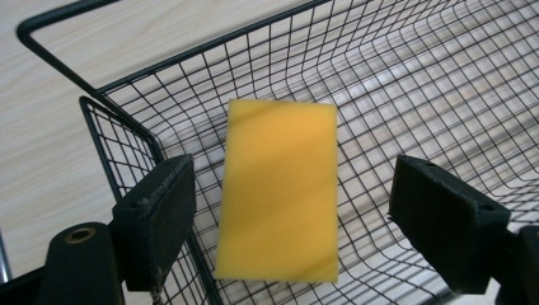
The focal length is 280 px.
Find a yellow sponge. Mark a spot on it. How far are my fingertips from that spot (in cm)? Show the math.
Where the fingertips would meet: pixel (293, 170), depth ≈ 11.4 cm
Yellow sponge: pixel (277, 224), depth ≈ 15.8 cm
Ahead = object depth - fingertip depth = 15.8 - 11.4 = 4.4 cm
Right of the fingertips ≈ -0.5 cm
Down from the fingertips ≈ 3.3 cm
Straight-line distance = √(ahead² + right² + down²) = √(4.4² + (-0.5)² + 3.3²) = 5.5 cm
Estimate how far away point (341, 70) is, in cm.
21.8
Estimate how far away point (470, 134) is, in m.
0.207
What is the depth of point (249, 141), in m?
0.169
